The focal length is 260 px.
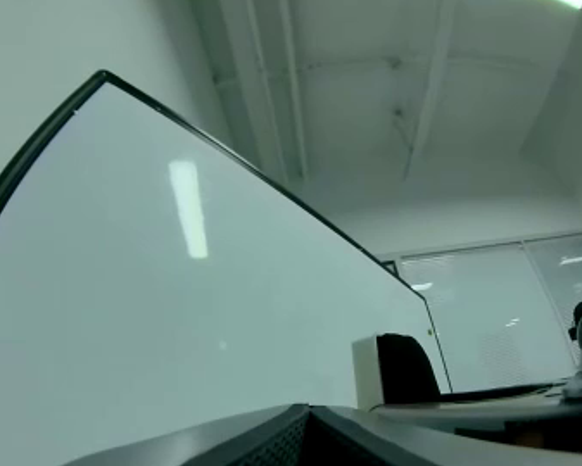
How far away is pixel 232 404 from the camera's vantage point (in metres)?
0.207

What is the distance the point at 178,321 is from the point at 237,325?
0.067m

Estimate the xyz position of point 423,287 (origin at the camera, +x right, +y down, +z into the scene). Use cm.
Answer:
(109.8, 42.4, 195.9)

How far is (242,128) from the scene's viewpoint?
2239 millimetres

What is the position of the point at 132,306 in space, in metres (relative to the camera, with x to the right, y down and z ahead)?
(-0.134, 0.057, 0.194)

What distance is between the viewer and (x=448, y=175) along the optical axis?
2.528m

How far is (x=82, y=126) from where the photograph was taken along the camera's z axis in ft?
0.778

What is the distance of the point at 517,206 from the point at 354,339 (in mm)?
2896

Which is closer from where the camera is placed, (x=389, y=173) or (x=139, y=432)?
(x=139, y=432)

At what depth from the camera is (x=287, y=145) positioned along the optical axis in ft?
8.033

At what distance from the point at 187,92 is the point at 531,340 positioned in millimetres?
3033

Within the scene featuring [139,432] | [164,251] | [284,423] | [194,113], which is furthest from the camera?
[194,113]

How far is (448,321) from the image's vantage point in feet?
5.801

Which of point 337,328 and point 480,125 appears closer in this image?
point 337,328

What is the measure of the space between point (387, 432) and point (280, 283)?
0.289 metres

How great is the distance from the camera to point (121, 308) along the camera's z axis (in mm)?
187

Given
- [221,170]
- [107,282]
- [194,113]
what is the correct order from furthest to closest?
[194,113], [221,170], [107,282]

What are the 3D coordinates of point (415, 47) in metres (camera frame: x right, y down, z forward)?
(0.983, -1.566, 1.852)

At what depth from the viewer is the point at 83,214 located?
0.200 m

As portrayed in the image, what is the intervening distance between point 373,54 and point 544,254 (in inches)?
93.84

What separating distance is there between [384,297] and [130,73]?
116.9cm

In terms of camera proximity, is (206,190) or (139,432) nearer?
(139,432)

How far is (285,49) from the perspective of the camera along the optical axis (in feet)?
5.570
